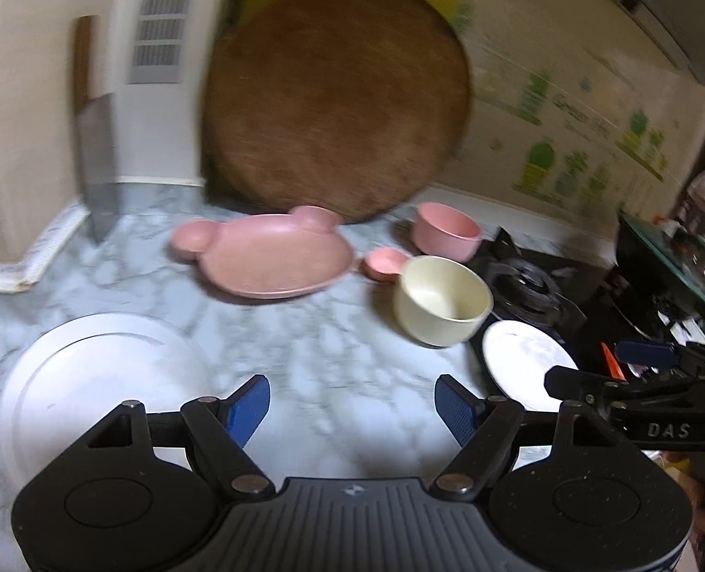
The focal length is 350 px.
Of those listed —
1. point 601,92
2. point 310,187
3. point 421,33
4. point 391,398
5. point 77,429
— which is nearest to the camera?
point 77,429

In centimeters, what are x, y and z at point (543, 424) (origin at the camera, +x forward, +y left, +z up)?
(8.4, -5.5, -3.9)

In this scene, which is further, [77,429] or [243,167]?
[243,167]

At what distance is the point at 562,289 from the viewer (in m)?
0.591

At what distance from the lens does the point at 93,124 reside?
11.91 inches

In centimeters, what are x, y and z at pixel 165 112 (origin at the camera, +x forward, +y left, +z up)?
(38.2, 25.3, 23.8)

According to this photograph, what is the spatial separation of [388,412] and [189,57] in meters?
0.481

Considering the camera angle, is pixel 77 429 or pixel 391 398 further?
pixel 391 398

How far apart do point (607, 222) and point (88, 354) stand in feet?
3.781

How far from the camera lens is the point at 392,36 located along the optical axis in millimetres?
366

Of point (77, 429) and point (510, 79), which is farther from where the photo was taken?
point (510, 79)

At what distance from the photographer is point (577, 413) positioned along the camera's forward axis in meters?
0.079

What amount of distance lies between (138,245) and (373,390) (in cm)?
35.3

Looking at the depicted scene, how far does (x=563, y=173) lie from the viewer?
2.257 ft

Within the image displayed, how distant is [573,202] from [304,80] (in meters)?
0.719

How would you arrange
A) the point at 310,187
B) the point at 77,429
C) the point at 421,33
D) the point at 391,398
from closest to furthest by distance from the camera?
the point at 77,429
the point at 391,398
the point at 421,33
the point at 310,187

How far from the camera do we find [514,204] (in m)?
0.730

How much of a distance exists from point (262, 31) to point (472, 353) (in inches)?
18.43

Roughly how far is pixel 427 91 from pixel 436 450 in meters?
0.449

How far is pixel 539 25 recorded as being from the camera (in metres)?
0.463

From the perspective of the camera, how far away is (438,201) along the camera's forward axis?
692 mm

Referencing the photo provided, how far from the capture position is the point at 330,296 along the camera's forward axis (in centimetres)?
42.1

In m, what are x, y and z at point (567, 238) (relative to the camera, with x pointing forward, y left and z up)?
(0.801, -0.573, 0.132)
